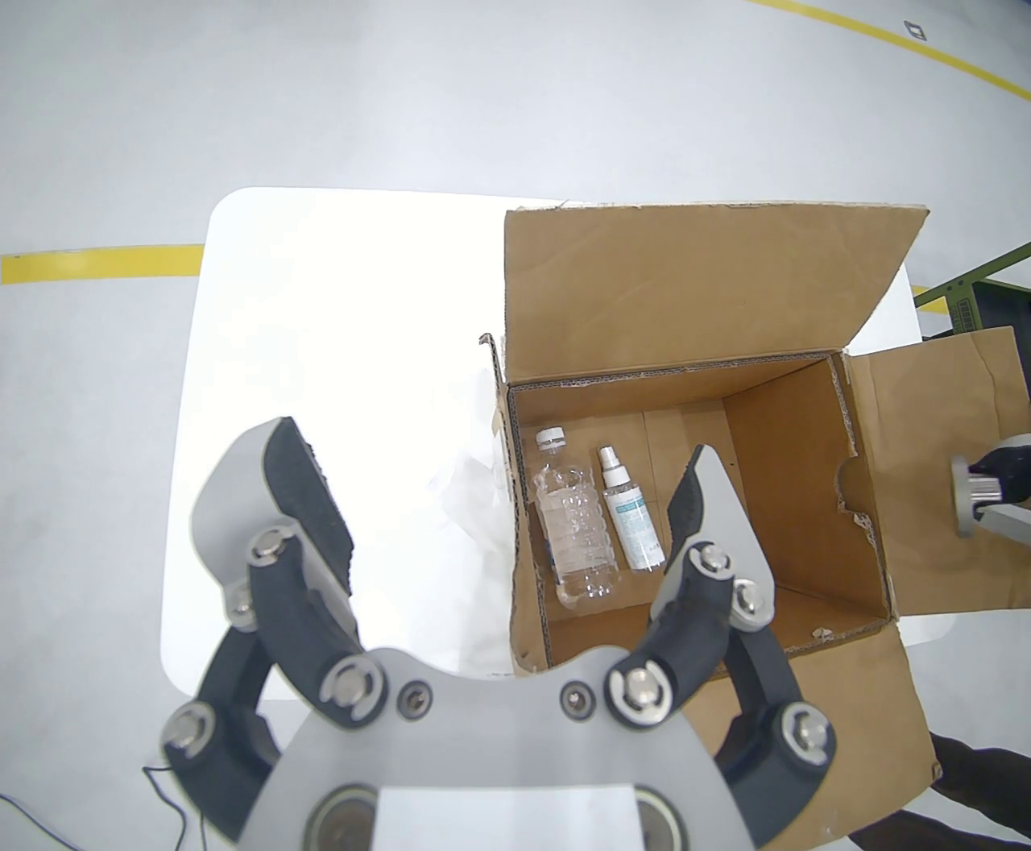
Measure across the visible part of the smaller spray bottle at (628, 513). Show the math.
Actual span ≈ 13.9 cm
Opposite edges: (605, 447), (650, 571)
Apparent span = √((650 - 605)² + (571 - 447)²) = 132 px
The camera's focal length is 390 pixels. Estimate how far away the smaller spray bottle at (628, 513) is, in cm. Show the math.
Distance = focal length × actual span / apparent span = 390 × 13.9 / 132 = 41.1 cm
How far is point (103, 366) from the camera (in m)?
0.997
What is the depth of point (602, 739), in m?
0.054
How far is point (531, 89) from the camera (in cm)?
128.7
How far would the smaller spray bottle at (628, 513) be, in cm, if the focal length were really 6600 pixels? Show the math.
Distance = focal length × actual span / apparent span = 6600 × 13.9 / 132 = 695.0 cm
